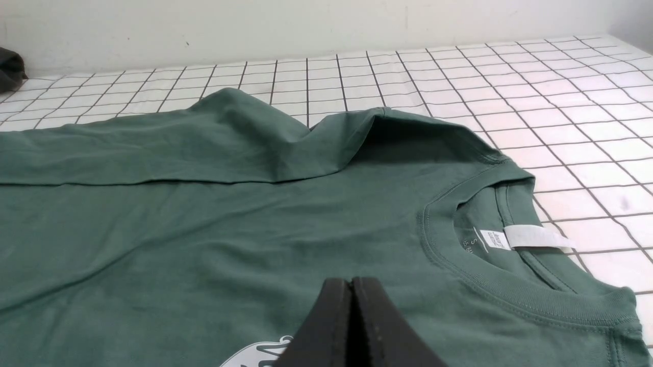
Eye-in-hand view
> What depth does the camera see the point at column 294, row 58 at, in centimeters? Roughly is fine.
Maybe 74 centimeters.
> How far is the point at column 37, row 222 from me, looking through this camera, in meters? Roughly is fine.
The camera is 0.40 meters from the point at column 37, row 222.
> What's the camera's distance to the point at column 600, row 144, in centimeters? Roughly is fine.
Looks like 45 centimeters.
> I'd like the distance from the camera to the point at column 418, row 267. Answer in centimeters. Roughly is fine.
Approximately 33 centimeters.
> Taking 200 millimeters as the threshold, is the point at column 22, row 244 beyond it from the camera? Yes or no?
yes
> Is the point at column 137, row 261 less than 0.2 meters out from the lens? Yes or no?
no
